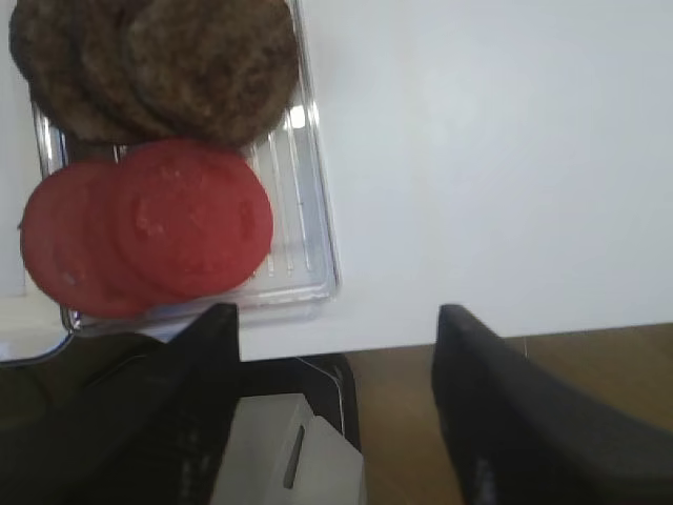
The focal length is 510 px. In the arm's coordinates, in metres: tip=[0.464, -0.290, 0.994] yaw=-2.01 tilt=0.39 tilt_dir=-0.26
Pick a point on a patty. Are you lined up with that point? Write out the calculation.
Patty: pixel (213, 63)
Going straight down, the gripper lands at: (358, 280)
Offset right in the picture ≈ -0.070 m
Offset up in the picture ≈ 0.110 m
Picture right, in the arm's axes = (cos(yaw), sin(yaw)) = (cos(-2.01), sin(-2.01)) = (-0.425, -0.905)
Picture up, in the arm's axes = (-sin(yaw), cos(yaw)) = (0.905, -0.425)
Move = offset right * picture right + offset up * picture up = -0.070 * (-0.425, -0.905) + 0.110 * (0.905, -0.425) = (0.129, 0.017) m
Goal = tip + move = (0.464, -0.290) + (0.129, 0.017) = (0.593, -0.273) m
Distance to move = sqrt(0.129^2 + 0.017^2) = 0.130 m
Lined up (within 0.02 m)? 0.130 >= 0.02, so no
